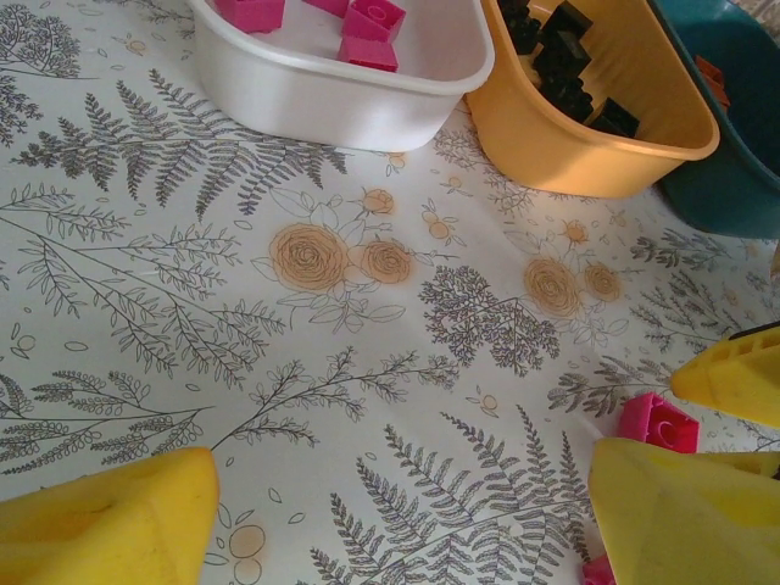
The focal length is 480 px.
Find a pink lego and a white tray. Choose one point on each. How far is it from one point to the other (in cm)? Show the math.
Pink lego: pixel (651, 421), depth ≈ 24.5 cm
White tray: pixel (280, 82), depth ≈ 22.4 cm
Offset in the image plane ≈ 25.1 cm
Depth offset = 24.5 - 22.4 = 2.1 cm
Straight-line distance = √(offset in the image plane² + depth offset²) = √(25.1² + 2.1²) = 25.2 cm
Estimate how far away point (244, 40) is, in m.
0.202
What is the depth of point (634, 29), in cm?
37.5
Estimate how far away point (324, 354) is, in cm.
22.0
